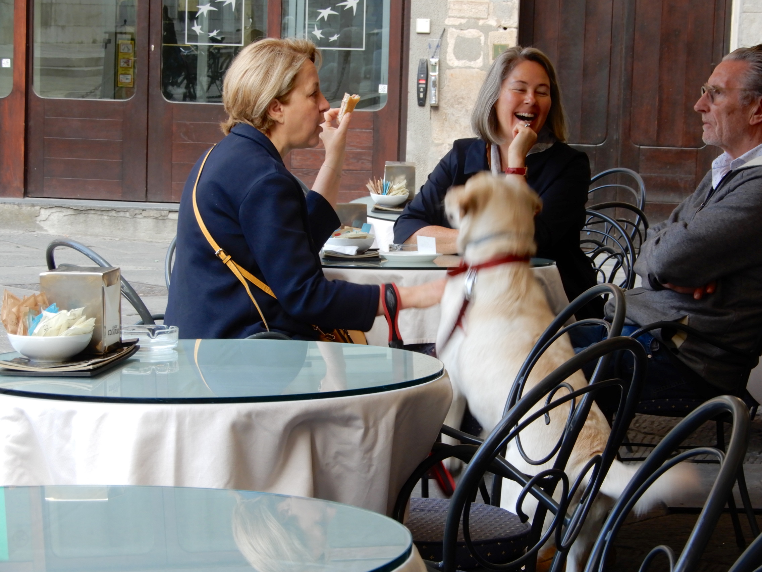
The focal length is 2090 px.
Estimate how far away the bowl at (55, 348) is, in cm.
291.0
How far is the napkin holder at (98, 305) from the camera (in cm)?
303.4
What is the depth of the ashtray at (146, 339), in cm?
316.0
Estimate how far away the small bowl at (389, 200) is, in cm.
647.5
